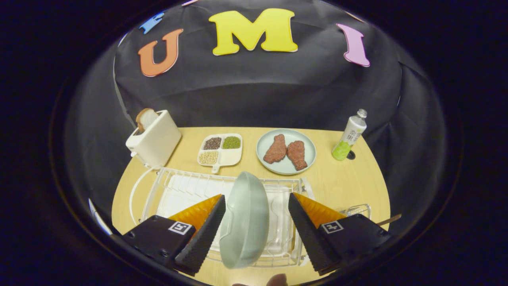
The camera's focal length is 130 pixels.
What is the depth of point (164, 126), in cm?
37.6
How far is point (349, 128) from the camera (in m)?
0.298
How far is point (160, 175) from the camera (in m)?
0.295
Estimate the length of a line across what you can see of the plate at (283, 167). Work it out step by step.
Physical size ≈ 21.0 cm
Edges: (256, 151), (316, 151)
Apparent size = 316 - 256 = 60 px
